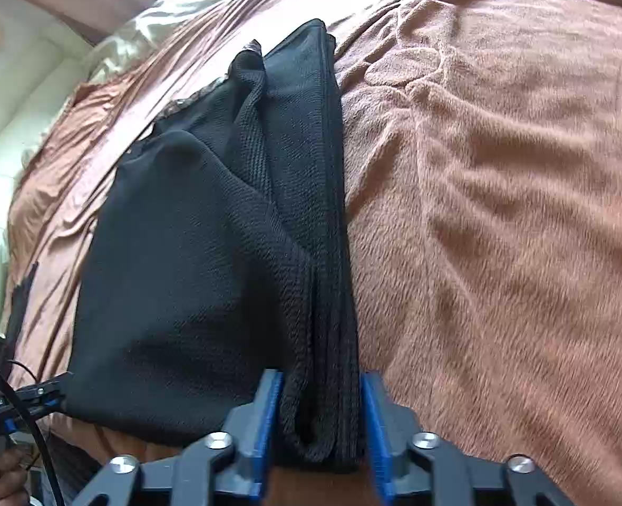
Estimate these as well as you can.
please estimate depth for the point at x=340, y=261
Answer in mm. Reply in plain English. Close to 141 mm.
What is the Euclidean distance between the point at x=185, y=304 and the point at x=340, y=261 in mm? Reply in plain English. Approximately 80 mm.
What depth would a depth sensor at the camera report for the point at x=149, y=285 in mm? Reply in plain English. The depth is 184 mm.
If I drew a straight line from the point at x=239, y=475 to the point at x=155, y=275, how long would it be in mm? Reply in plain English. Estimated: 148 mm.
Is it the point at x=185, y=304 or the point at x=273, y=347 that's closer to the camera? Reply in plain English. The point at x=273, y=347, I think.
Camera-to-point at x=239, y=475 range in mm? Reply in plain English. Approximately 67 mm.
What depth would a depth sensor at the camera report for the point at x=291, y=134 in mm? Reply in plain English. I'd estimate 192 mm.
